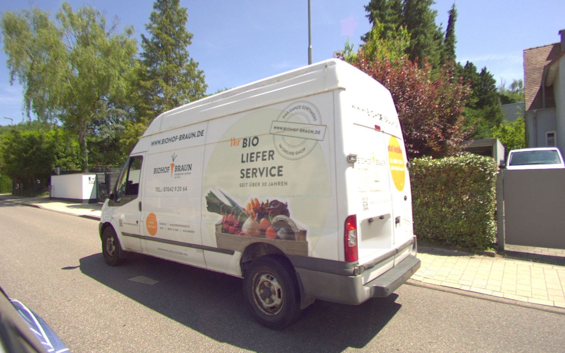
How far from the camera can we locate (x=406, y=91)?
90.4 inches

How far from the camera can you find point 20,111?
18.3 meters

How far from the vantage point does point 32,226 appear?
9934mm

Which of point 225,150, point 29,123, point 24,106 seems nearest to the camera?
point 225,150

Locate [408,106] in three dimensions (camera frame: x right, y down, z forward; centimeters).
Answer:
(93, -50, 222)

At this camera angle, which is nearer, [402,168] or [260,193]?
[402,168]

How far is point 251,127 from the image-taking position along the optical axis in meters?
3.23

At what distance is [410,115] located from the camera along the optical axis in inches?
88.0

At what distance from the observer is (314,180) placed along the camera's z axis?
8.73ft

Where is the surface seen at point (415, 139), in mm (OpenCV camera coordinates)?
(958, -255, 2185)

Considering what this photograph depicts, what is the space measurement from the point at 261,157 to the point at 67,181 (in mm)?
22458

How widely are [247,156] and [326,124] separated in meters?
0.97

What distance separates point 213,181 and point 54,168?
2998 cm

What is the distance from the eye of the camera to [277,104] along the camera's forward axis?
3040mm

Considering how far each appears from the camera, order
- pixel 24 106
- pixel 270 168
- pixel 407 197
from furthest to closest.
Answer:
1. pixel 24 106
2. pixel 270 168
3. pixel 407 197

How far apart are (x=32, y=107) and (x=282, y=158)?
75.9ft

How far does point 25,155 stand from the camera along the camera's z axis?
81.7 feet

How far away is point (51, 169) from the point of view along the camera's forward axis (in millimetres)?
26197

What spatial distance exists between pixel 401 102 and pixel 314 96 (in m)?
0.79

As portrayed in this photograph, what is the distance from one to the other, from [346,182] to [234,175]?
1.33m

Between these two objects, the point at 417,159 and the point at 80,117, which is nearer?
the point at 417,159

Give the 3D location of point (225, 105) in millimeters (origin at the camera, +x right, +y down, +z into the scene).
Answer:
(-678, -823, 3549)

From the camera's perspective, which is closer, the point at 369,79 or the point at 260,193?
the point at 369,79
